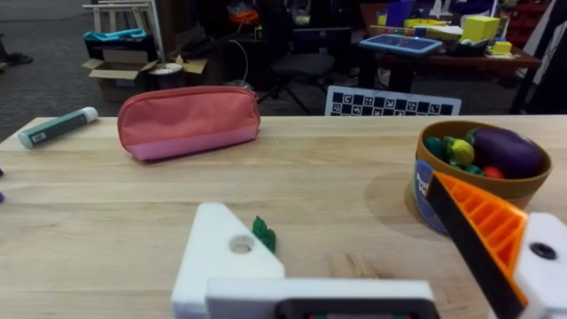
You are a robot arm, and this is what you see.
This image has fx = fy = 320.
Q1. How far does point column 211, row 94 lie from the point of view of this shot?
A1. It's about 54.0 cm away.

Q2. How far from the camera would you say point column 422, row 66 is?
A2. Roughly 143.5 cm.

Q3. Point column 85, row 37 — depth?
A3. About 300.1 cm.

